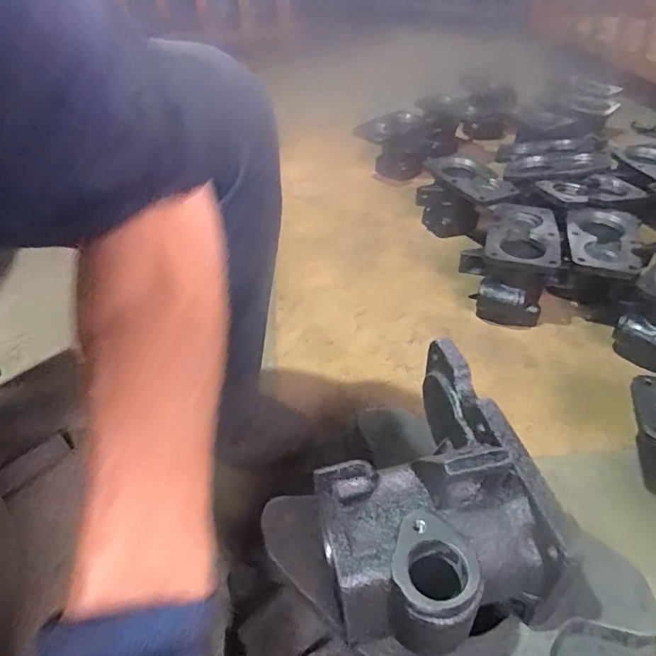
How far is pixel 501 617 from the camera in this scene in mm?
343

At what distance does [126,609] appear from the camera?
7.78 inches

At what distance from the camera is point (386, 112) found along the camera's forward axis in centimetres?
129.3

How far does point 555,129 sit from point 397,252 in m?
0.524

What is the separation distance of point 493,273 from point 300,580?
22.68 inches

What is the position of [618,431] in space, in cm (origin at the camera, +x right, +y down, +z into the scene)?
(39.0, 13.8, 67.7)

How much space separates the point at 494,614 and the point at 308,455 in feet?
1.009

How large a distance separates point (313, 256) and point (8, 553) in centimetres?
66.2

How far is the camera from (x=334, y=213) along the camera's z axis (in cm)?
117.3

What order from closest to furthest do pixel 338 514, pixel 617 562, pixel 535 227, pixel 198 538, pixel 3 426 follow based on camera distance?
pixel 198 538 → pixel 338 514 → pixel 617 562 → pixel 3 426 → pixel 535 227

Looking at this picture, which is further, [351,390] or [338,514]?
[351,390]

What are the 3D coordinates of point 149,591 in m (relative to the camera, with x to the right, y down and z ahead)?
(-0.072, 0.106, 0.203)

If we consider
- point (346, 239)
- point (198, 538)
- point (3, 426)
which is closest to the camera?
point (198, 538)

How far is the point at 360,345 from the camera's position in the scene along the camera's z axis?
0.803 meters

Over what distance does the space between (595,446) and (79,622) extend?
659 mm

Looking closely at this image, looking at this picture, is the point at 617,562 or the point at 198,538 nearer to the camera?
the point at 198,538

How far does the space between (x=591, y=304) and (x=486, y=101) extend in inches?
27.20

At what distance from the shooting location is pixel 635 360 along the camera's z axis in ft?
2.455

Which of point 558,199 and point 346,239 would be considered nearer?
point 558,199

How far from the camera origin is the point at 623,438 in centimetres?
66.7

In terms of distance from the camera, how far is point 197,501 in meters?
0.225

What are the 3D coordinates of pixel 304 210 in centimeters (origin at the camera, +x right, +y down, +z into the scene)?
(-5.3, -27.1, 116.7)

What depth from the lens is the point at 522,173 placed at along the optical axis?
995mm
